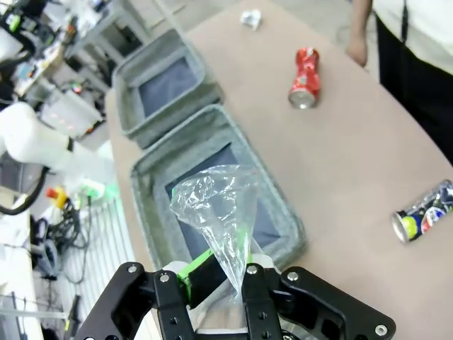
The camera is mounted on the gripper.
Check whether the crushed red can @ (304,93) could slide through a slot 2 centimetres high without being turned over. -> No
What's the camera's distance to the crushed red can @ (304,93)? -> 43.5 centimetres
